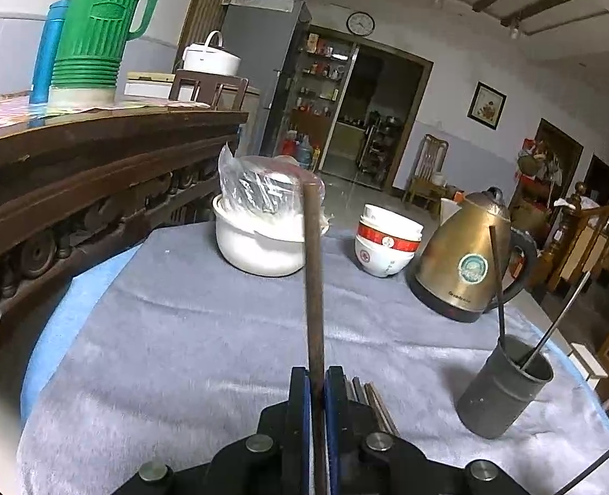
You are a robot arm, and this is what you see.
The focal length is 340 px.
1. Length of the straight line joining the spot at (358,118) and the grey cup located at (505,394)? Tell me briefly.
Roughly 16.3 ft in a straight line.
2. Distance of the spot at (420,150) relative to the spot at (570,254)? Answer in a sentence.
That's roughly 8.3 ft.
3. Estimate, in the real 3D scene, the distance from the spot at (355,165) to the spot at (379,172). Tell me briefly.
Best guess: 1.3 ft.
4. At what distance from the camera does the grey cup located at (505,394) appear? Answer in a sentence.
That's 0.9 ft.
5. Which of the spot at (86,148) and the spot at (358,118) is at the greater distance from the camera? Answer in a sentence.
The more distant is the spot at (358,118).
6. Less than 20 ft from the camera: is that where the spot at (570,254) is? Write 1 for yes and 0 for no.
1
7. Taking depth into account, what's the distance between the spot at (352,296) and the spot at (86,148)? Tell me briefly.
Best guess: 1.4 ft.
